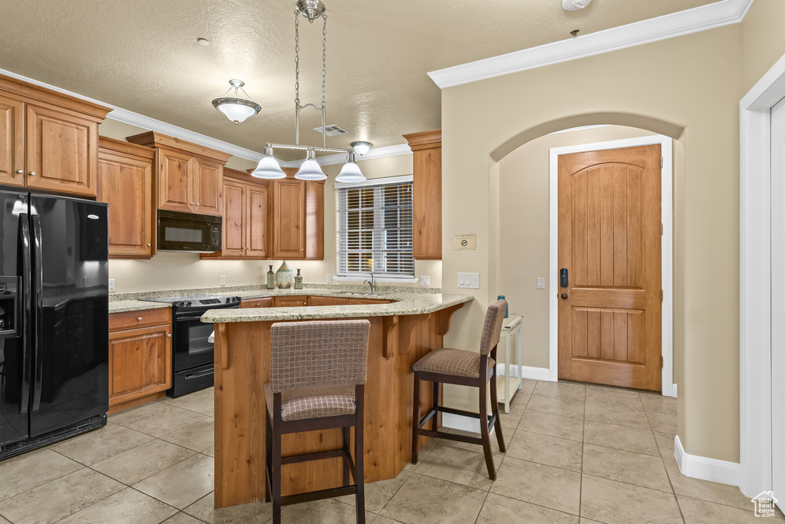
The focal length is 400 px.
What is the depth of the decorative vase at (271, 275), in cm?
557.0
